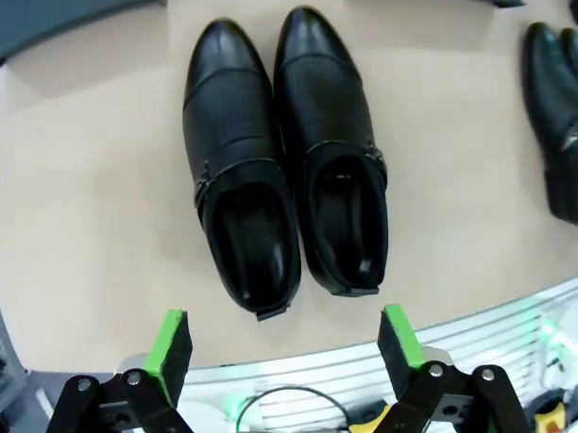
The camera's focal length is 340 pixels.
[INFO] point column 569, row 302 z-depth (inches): 21
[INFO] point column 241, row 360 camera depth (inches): 14
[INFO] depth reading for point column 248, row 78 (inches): 11
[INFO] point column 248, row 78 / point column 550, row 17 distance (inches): 19
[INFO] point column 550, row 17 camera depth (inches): 14
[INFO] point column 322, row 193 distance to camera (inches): 10
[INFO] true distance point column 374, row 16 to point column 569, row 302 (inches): 27
